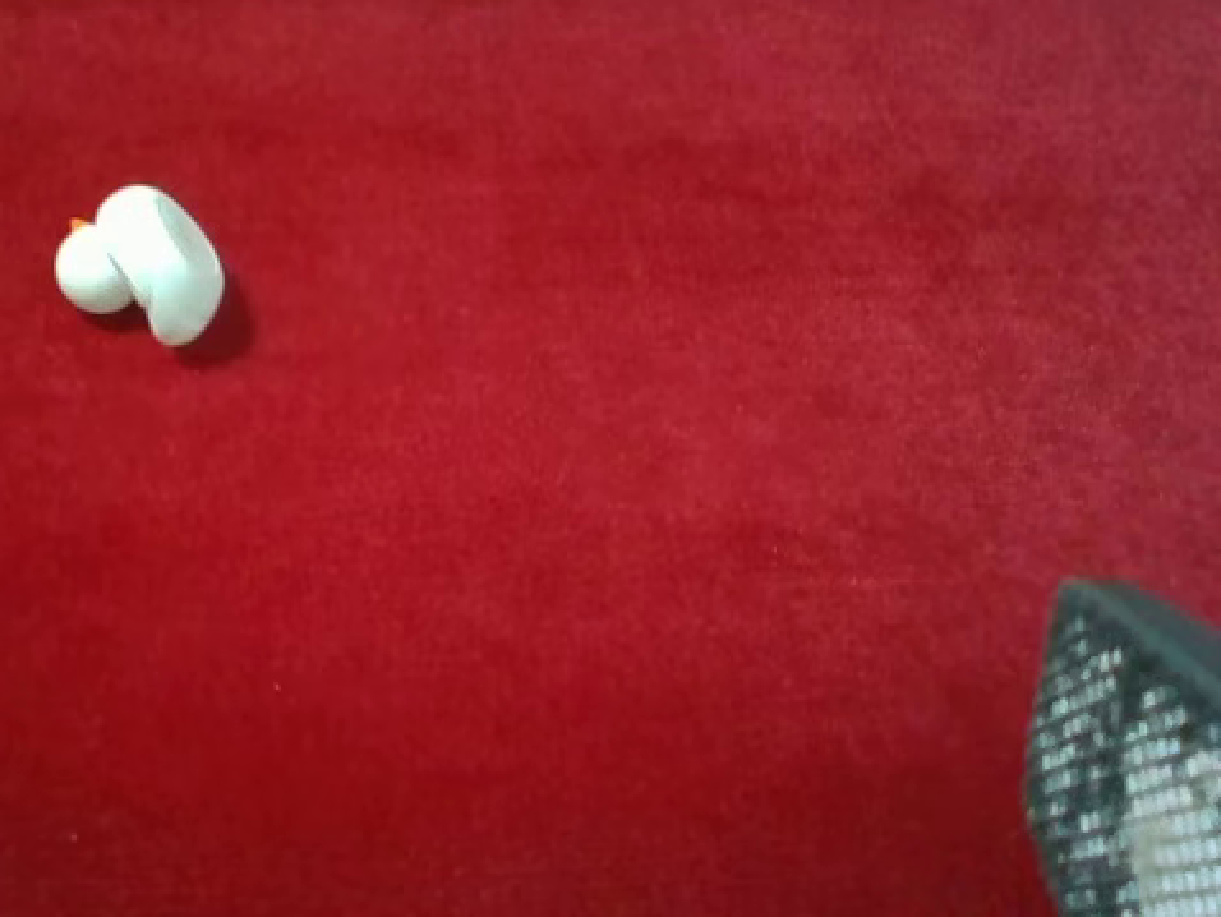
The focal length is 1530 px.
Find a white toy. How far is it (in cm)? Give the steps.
Location: (144, 254)
Edges: (71, 230), (220, 290)
Span in pixels = sqrt((220 - 71)**2 + (290 - 230)**2) = 161 px
Real span ~ 5.1 cm
Depth = focal length * real span / span in pixels = 1530 * 5.1 / 161 = 48.5 cm
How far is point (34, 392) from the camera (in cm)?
47.3
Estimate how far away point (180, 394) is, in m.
0.48
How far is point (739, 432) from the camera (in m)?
0.48
